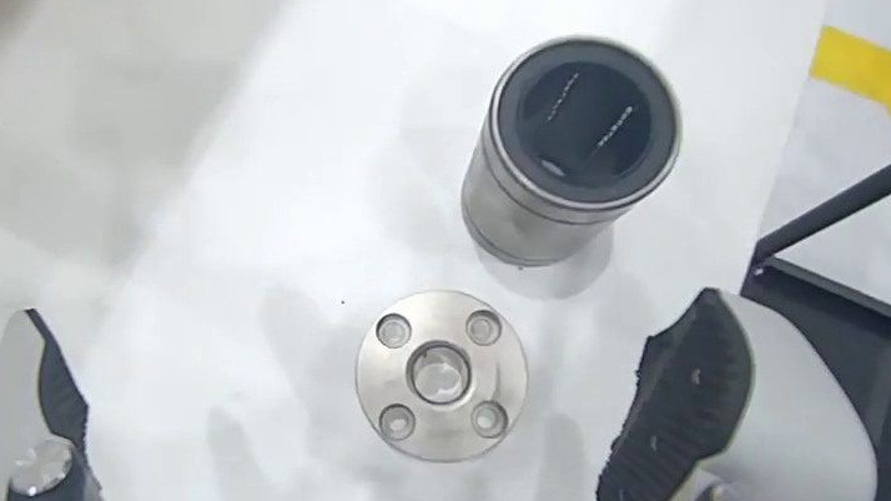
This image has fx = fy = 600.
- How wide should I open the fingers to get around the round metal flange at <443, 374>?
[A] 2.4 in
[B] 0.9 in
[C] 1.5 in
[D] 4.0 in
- A
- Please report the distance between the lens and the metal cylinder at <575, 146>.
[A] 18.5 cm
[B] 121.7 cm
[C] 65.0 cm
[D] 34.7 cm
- A
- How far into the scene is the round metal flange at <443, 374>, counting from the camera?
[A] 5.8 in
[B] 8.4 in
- B
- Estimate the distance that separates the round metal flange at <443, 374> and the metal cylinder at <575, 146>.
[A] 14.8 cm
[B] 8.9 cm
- B
